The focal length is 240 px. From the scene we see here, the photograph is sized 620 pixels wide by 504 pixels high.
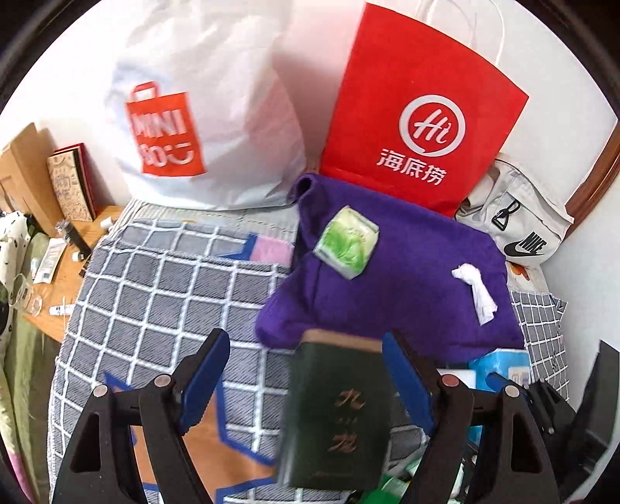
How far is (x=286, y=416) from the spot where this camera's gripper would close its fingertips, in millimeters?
69

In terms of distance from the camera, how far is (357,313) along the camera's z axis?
24.4cm

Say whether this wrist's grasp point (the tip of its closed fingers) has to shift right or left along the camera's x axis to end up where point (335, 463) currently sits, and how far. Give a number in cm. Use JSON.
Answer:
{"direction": "right", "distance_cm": 2.0}

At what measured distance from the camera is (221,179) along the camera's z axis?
0.218 meters

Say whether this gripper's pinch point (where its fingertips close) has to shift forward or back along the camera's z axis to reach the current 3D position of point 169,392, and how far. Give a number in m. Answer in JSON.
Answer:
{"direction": "back", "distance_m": 0.067}

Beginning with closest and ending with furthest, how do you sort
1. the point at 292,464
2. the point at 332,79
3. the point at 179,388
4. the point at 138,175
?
1. the point at 179,388
2. the point at 292,464
3. the point at 138,175
4. the point at 332,79

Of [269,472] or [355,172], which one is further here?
[355,172]

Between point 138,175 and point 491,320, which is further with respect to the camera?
point 491,320

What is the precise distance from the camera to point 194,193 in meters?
0.236

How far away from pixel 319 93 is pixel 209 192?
0.719 ft

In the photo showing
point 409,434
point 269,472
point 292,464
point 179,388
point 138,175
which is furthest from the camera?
point 138,175

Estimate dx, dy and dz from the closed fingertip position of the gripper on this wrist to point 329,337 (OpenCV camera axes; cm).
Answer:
(1.7, 1.5, 3.8)

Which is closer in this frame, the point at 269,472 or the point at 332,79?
the point at 269,472

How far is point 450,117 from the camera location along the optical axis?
7.67 inches

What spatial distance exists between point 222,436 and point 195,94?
280 mm

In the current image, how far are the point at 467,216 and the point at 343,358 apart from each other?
0.360 metres

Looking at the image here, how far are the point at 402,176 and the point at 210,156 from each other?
0.237m

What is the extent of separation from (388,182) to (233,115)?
0.221 metres

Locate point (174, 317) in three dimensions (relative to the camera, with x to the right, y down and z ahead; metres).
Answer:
(-0.131, 0.048, 0.209)

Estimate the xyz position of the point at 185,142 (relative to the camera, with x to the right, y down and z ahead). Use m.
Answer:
(-0.106, -0.111, 0.168)

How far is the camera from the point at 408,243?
12.31 inches

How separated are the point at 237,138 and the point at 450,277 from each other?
316 millimetres

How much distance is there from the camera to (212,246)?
0.836 ft

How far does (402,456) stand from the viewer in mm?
172

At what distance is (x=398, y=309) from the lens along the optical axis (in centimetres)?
25.6

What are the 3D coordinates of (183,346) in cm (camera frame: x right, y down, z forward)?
(-11.6, 7.3, 19.7)

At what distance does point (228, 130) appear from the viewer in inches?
6.42
